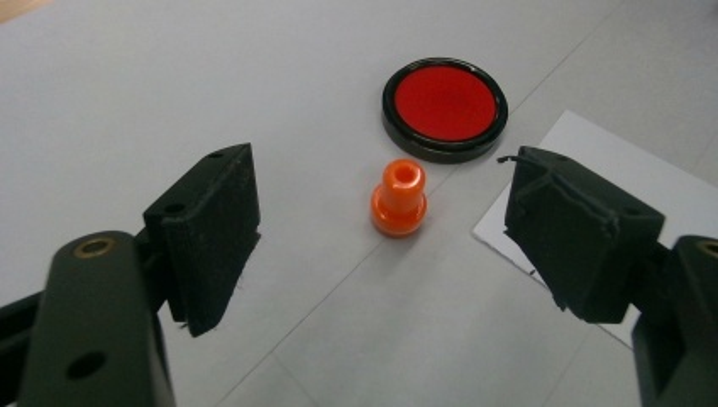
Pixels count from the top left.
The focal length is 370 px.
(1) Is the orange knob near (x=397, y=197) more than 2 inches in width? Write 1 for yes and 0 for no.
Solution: 0
